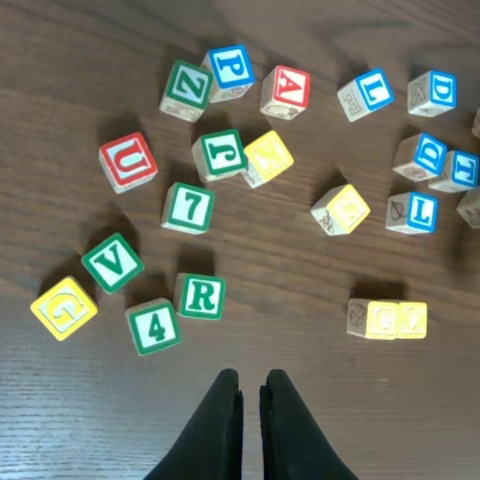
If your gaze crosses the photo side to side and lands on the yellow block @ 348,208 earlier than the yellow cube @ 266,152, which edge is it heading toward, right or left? left
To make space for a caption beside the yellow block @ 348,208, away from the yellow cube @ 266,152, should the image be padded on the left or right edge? right
